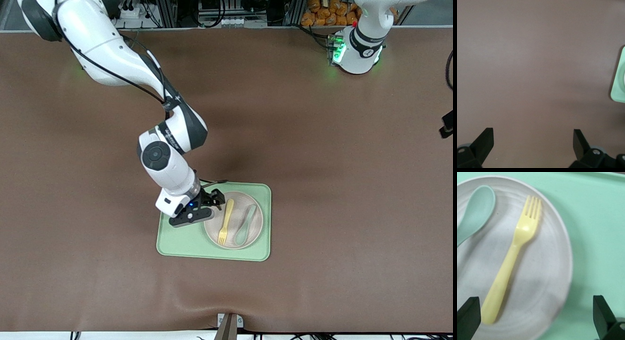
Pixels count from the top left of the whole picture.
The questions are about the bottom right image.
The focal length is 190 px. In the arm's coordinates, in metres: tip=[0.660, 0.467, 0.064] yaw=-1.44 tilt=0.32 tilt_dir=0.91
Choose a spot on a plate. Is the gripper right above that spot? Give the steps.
Plate: at (538, 269)
Going straight down, the gripper lands at: (549, 289)
Error right in the picture ≈ -0.014 m
Error up in the picture ≈ 0.021 m
Picture right, in the arm's axes = (cos(yaw), sin(yaw)) = (cos(-1.44), sin(-1.44)) = (0.130, -0.991)
Picture up, in the arm's axes = (-sin(yaw), cos(yaw)) = (0.991, 0.130)
Move = error right · picture right + error up · picture up = -0.014 · (0.130, -0.991) + 0.021 · (0.991, 0.130) = (0.019, 0.017) m
Target = tip + move = (0.660, 0.467) + (0.019, 0.017) = (0.679, 0.484) m
Distance to move = √(0.019² + 0.017²) = 0.025 m
Lined up (within 0.02 m)? 0.025 ≥ 0.02, so no
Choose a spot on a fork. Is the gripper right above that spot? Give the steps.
Fork: at (511, 259)
Going straight down, the gripper lands at: (549, 289)
Error right in the picture ≈ -0.043 m
Error up in the picture ≈ 0.033 m
Picture right, in the arm's axes = (cos(yaw), sin(yaw)) = (cos(-1.44), sin(-1.44)) = (0.130, -0.991)
Picture up, in the arm's axes = (-sin(yaw), cos(yaw)) = (0.991, 0.130)
Move = error right · picture right + error up · picture up = -0.043 · (0.130, -0.991) + 0.033 · (0.991, 0.130) = (0.027, 0.047) m
Target = tip + move = (0.660, 0.467) + (0.027, 0.047) = (0.687, 0.514) m
Distance to move = √(0.027² + 0.047²) = 0.054 m
Lined up (within 0.02 m)? 0.054 ≥ 0.02, so no
